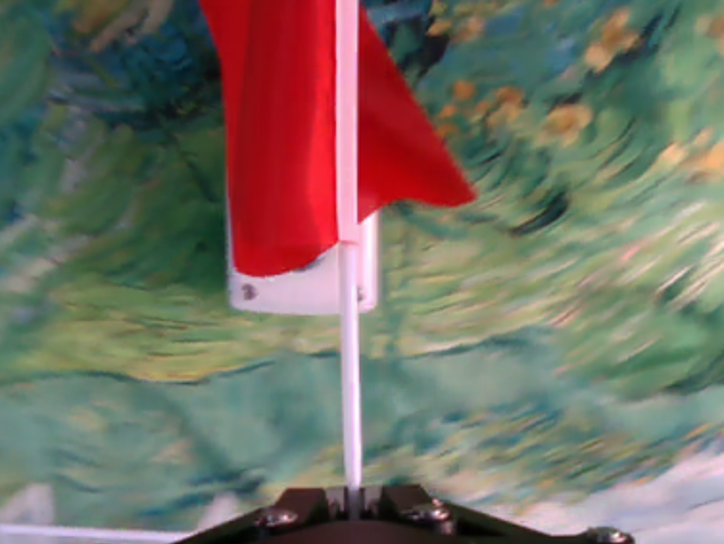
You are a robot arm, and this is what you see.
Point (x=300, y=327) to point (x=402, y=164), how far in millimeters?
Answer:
114 millimetres.
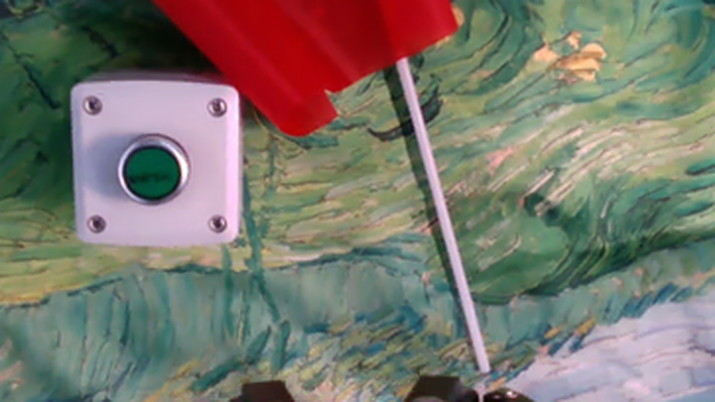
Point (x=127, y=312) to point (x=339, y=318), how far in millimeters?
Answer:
114 millimetres.
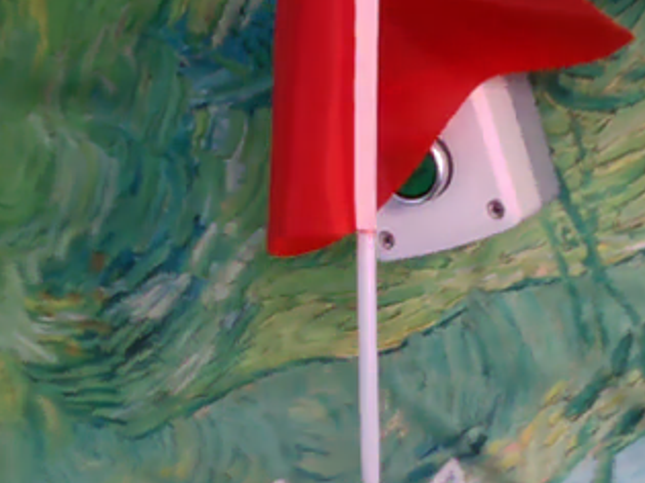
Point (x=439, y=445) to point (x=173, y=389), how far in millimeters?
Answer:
173 millimetres.
